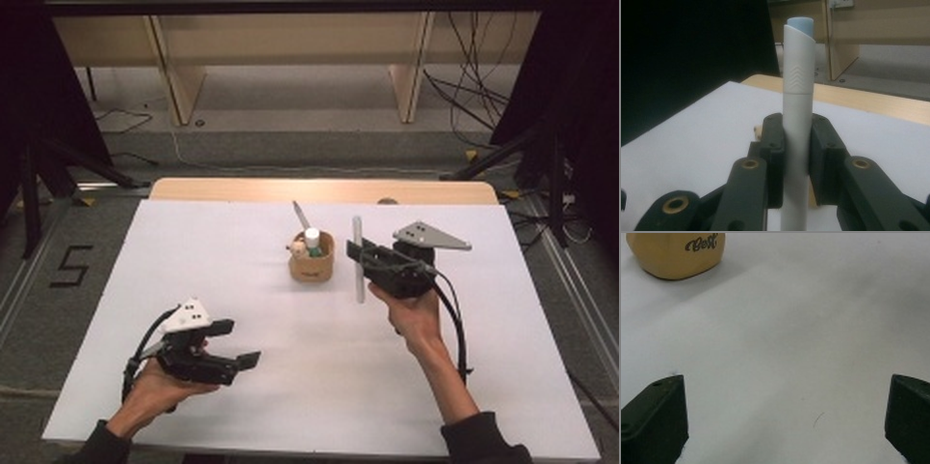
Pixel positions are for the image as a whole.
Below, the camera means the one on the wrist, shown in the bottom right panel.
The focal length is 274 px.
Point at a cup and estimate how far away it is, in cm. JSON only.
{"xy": [674, 250], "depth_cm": 21.5}
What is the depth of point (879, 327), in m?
0.256
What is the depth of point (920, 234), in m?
0.422
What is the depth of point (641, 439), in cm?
6.4
